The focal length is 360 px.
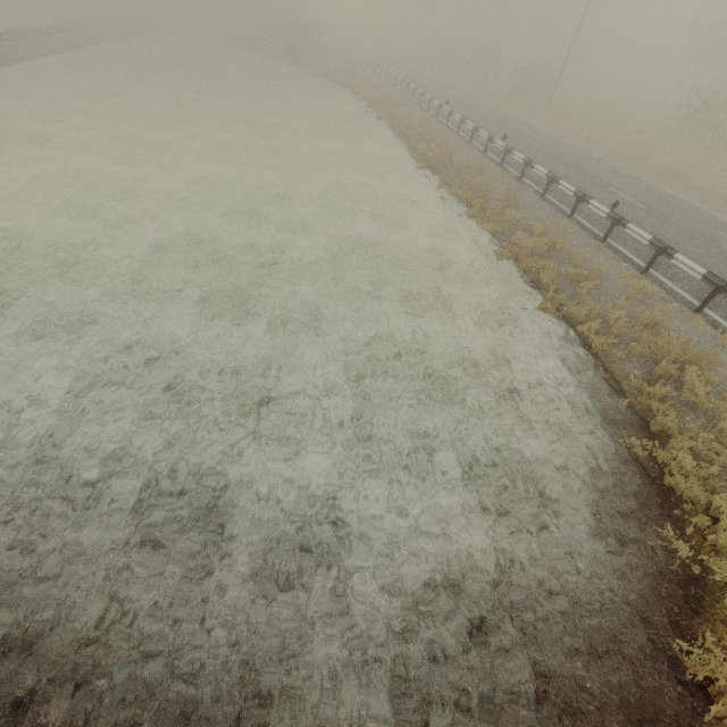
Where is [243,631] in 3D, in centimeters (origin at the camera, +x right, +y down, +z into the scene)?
(-145, 323, 439)

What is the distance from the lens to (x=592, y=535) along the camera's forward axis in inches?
220

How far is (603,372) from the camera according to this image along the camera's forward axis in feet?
27.0

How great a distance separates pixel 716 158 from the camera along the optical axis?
77.5ft

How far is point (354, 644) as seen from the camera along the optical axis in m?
4.41

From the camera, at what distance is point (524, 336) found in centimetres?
921

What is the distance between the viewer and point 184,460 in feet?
19.5

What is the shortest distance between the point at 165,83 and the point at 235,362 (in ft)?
108

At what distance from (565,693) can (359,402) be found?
4917 millimetres

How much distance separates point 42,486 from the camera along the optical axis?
5406 mm

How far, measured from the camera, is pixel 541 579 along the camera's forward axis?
5090 millimetres

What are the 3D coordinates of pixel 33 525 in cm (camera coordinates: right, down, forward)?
(-455, 223, 501)

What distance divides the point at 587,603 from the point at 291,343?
6.87 meters

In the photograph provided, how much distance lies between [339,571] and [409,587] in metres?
0.97

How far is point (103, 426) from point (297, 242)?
7933 millimetres

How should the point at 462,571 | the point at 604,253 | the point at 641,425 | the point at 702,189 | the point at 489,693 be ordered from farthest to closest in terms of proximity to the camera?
the point at 702,189 → the point at 604,253 → the point at 641,425 → the point at 462,571 → the point at 489,693

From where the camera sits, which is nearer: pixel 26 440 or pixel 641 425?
pixel 26 440

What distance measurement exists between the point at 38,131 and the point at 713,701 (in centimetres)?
2907

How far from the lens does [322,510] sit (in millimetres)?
5562

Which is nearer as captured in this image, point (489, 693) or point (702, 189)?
point (489, 693)

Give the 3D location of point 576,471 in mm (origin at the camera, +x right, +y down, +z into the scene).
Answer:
(3751, 1911, 6402)

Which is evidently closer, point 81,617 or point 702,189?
point 81,617

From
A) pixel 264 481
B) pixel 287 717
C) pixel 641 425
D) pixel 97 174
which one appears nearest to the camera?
pixel 287 717
